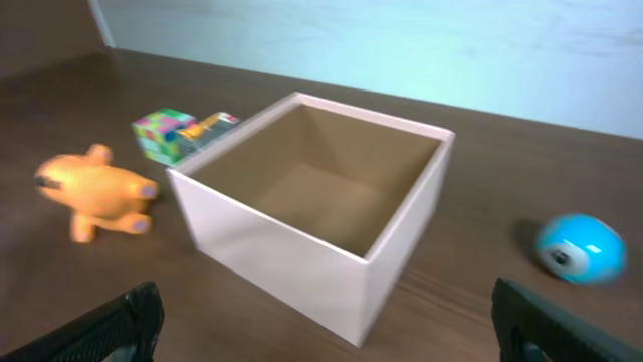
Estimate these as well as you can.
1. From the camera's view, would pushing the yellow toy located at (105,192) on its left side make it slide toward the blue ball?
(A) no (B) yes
(B)
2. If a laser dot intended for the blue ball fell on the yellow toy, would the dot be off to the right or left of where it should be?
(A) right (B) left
(B)
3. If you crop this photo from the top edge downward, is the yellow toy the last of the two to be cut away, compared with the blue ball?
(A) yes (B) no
(B)
